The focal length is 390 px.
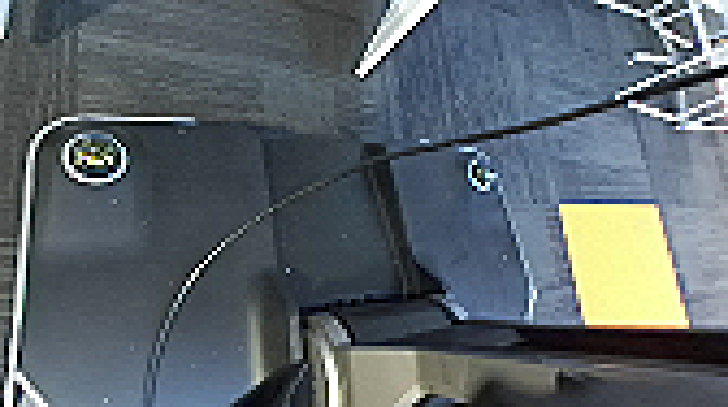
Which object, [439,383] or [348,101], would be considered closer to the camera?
[439,383]

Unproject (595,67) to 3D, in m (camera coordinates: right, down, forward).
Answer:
(0.942, -0.586, 1.535)

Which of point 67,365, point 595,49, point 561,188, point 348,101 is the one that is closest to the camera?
point 67,365

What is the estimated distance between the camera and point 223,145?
46.4 cm

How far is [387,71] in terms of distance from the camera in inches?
38.82

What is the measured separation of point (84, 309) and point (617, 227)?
1.494m

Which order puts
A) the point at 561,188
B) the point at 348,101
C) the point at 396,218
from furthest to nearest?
the point at 561,188 > the point at 348,101 > the point at 396,218

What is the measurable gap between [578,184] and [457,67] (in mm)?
576

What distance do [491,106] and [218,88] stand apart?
788mm

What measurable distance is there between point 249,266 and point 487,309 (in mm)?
357

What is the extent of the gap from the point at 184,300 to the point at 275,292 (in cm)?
9.1

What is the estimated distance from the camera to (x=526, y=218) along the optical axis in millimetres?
1120

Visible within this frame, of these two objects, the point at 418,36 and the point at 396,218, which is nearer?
the point at 396,218

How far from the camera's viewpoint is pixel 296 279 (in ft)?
1.559

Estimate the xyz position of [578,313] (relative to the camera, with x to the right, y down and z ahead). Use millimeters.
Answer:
(643, 292, 1131)

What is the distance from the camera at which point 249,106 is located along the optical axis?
0.778 meters

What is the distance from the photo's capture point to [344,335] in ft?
1.201

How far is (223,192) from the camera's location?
1.454 feet

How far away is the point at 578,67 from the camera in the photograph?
1.467 metres

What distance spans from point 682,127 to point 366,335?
2.131m

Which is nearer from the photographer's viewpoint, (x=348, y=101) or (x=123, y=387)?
(x=123, y=387)

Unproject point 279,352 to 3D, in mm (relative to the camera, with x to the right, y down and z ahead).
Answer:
(-80, 140, 391)

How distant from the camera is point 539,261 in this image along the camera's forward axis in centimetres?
110.2
